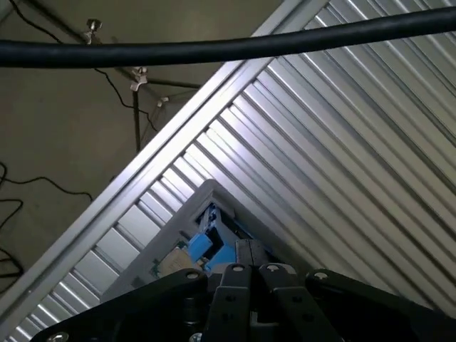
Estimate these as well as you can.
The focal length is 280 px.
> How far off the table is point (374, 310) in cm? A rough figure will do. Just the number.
25
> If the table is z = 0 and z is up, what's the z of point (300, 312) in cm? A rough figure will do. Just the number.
26
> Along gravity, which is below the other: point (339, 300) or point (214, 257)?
point (214, 257)
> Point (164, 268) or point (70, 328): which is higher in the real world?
point (70, 328)
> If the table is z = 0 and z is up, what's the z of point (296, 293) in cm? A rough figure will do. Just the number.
25
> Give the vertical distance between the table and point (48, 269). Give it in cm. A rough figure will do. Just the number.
0
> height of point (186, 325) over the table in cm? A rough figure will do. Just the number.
24
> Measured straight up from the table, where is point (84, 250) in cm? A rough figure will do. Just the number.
0
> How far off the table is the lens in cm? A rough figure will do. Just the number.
34
